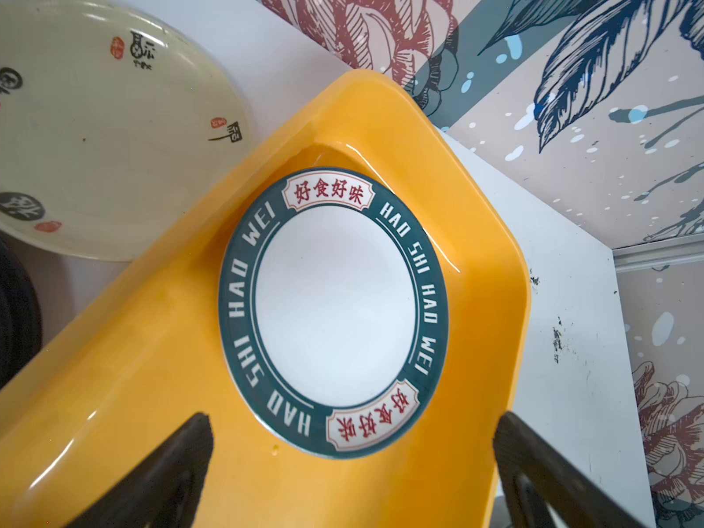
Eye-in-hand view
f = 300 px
A straight line from the spot at pixel (38,457) to the cream plate at (81,128) would be 16.2 centimeters long.
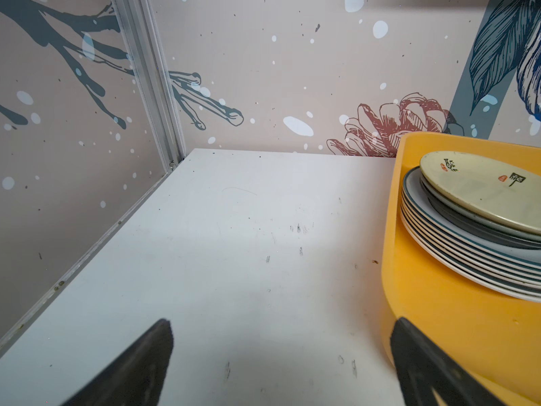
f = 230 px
A straight line from the yellow plastic bin at (466,333) to the small cream plate at (508,196) would be 16.4 centimeters long.
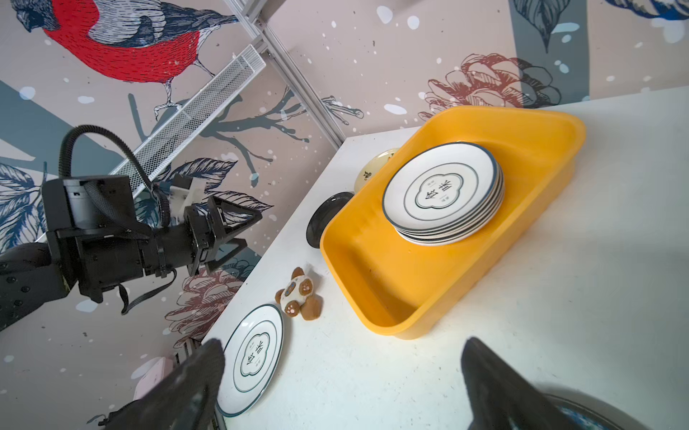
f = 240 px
A straight line from the spot at pixel (250,75) to the yellow plastic bin at (391,283) would be 56.6 centimeters long.
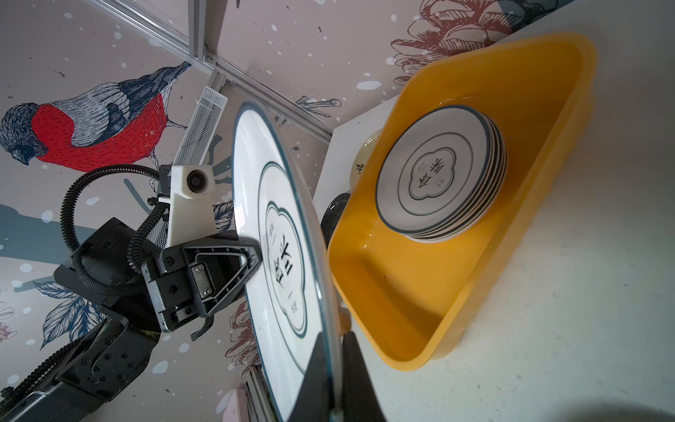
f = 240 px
A straight line from the bin at (438,292) to the spot at pixel (613,205) would be 18.2 centimeters long.
